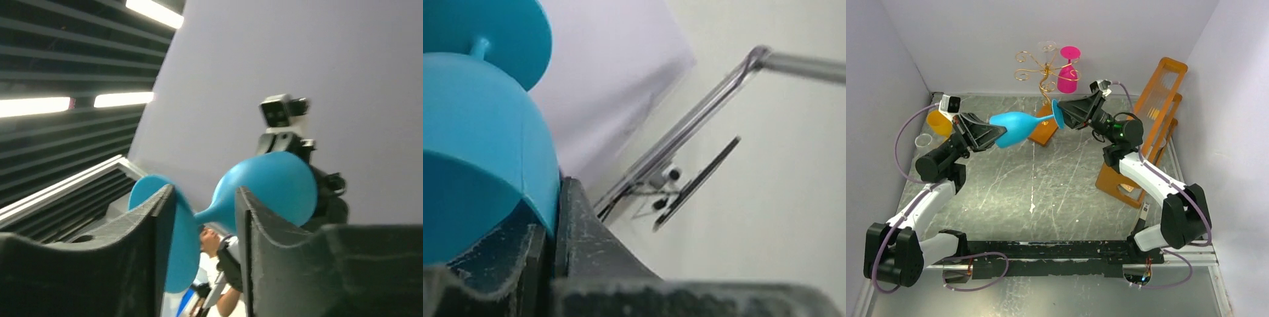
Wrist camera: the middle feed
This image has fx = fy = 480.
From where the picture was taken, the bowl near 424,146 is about 4.0in away.
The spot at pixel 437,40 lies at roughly 9.0in from the camera.
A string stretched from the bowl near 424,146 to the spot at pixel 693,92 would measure 41.8in.
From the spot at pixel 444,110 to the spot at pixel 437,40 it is 5.1in.
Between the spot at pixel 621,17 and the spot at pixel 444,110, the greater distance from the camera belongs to the spot at pixel 621,17.
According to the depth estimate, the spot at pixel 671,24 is 40.9in from the camera.
